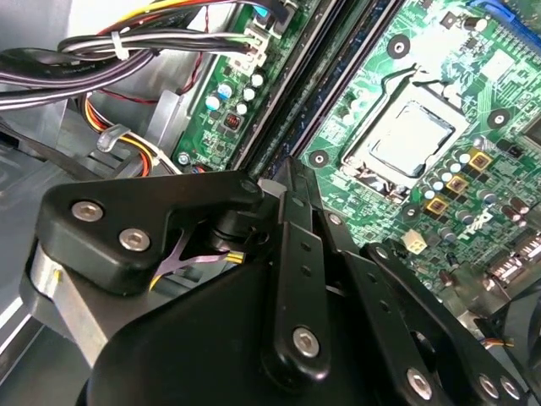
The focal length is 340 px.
From the viewpoint of this photo, the spot at pixel (260, 205) is 12.2 cm away.
The range from the camera to the spot at pixel (336, 68) is 17.8 cm.
The depth at the spot at pixel (372, 69) is 18.3 cm.
The spot at pixel (200, 337) lies at roughly 6.3 cm from the camera.
The distance from the camera to the spot at pixel (497, 104) is 19.0 cm.
distance from the spot at pixel (372, 69) to the spot at pixel (260, 205) is roughly 11.3 cm
In this photo, of the spot at pixel (299, 331) and the spot at pixel (391, 114), the one closer to the camera is the spot at pixel (299, 331).
